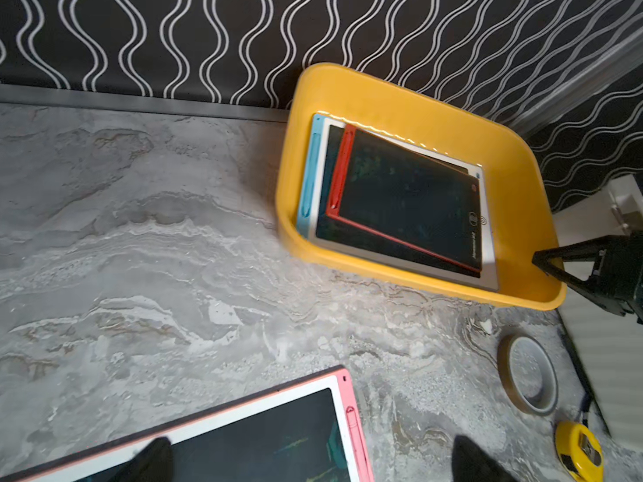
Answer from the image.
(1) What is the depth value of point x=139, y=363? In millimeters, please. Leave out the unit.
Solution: 251
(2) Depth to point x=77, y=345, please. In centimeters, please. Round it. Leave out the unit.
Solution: 24
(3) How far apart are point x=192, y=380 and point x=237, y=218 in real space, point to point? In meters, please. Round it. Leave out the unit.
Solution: 0.14
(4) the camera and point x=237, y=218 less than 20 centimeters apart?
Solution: No.
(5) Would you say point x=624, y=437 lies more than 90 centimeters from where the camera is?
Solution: No.
